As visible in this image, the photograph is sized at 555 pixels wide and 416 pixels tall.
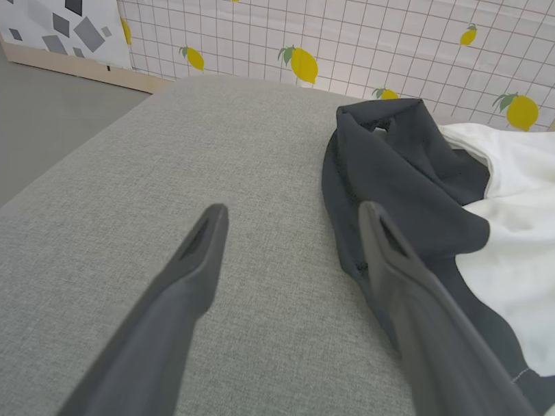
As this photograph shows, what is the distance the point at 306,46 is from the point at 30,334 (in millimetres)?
877

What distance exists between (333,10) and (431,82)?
1.029 ft

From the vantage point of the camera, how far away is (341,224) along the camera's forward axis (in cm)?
24.3

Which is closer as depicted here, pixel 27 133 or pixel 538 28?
pixel 538 28

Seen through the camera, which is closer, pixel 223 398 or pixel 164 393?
pixel 164 393

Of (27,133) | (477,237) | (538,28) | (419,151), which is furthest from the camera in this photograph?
(27,133)

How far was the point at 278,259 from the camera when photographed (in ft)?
0.752

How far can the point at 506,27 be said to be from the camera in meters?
0.724

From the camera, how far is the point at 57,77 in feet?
3.770

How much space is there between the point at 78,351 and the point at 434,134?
12.08 inches

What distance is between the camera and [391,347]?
0.193 metres

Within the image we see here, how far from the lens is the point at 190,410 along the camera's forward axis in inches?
6.76

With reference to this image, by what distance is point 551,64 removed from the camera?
2.444 feet

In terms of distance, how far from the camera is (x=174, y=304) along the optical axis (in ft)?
0.247

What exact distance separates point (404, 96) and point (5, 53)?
1.388 meters

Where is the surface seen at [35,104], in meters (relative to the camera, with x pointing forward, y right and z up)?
(1.017, -0.758, 0.325)

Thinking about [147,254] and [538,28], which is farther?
[538,28]

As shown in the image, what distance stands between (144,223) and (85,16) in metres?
1.061

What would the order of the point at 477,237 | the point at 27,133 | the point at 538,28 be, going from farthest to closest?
the point at 27,133 → the point at 538,28 → the point at 477,237

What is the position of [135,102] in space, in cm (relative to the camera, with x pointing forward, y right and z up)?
(105.7, -45.6, 34.2)

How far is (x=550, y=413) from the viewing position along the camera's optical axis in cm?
17.5

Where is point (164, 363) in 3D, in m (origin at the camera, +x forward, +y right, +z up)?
(0.066, -0.022, -0.030)

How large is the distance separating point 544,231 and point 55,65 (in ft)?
4.655
